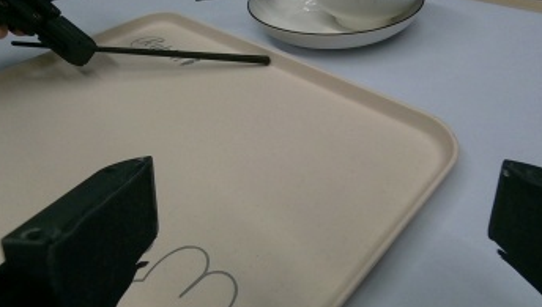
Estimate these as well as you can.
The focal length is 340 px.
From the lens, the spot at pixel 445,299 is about 6.1 in away.
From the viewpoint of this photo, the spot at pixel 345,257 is 6.9 in away.
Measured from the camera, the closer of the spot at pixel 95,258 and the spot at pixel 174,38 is the spot at pixel 95,258.
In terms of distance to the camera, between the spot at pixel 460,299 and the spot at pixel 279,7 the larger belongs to the spot at pixel 279,7.
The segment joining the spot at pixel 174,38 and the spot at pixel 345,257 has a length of 12.0 in.
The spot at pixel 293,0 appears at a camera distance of 15.2 in.
